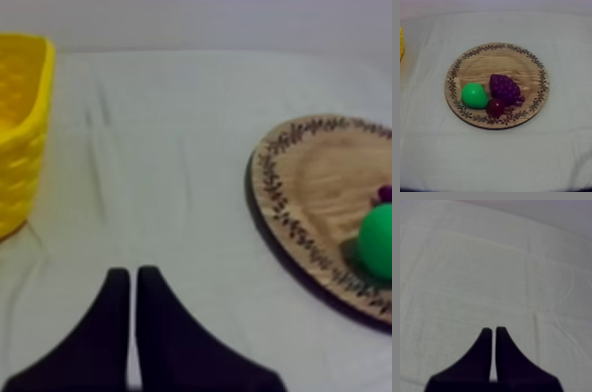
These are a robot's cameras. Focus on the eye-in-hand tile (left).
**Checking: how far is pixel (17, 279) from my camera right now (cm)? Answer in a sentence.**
The distance from the camera to pixel (17, 279) comes out to 33.1 cm.

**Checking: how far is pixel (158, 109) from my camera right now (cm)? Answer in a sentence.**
The distance from the camera to pixel (158, 109) comes out to 55.8 cm.

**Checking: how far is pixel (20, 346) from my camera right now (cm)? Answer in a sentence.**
The distance from the camera to pixel (20, 346) comes out to 28.4 cm.

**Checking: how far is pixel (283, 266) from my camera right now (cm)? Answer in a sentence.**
The distance from the camera to pixel (283, 266) comes out to 37.1 cm.

